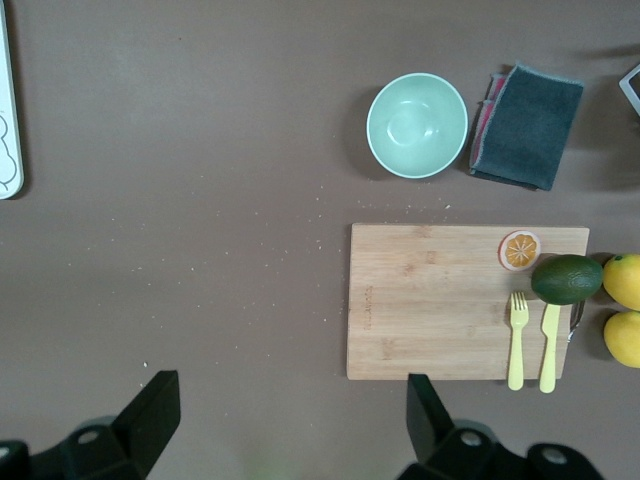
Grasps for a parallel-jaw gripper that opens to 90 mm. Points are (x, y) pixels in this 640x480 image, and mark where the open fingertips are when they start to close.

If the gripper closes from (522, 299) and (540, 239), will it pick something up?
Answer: No

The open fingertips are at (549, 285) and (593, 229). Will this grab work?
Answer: No

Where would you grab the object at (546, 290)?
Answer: [[546, 307], [584, 250]]

